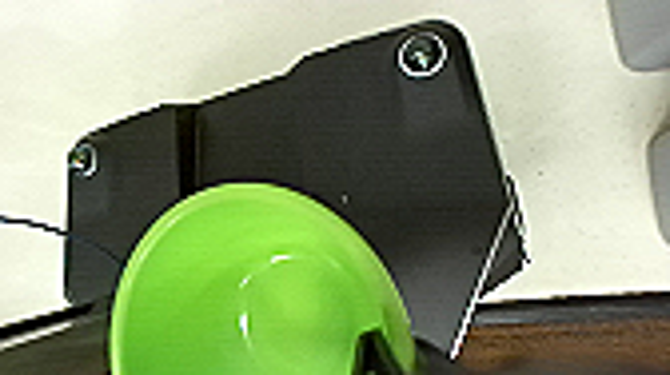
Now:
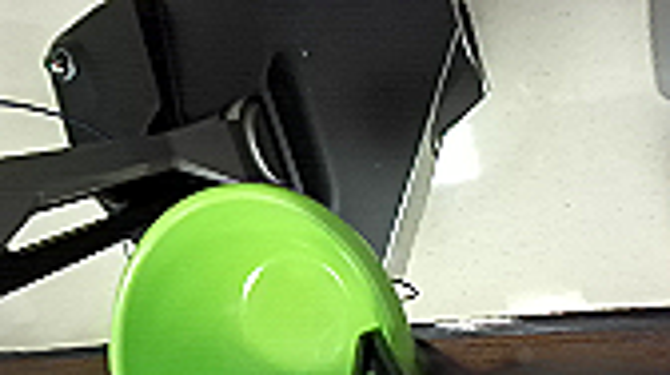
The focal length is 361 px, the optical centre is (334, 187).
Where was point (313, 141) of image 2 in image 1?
hidden
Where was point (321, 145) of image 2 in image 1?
hidden
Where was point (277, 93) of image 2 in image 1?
hidden
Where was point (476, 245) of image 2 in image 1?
out of view
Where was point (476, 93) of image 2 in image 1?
[517, 261]
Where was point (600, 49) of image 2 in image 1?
[625, 221]
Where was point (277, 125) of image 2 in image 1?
hidden
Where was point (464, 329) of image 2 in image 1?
out of view
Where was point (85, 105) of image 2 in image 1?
[95, 204]
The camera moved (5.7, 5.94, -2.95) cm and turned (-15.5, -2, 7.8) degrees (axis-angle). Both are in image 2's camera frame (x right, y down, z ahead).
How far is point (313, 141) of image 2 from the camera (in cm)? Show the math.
In image 1: hidden, so can't triangulate
Depth by eye ≈ 44.5 cm
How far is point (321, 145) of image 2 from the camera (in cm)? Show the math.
In image 1: hidden, so can't triangulate
Depth by eye ≈ 44.3 cm
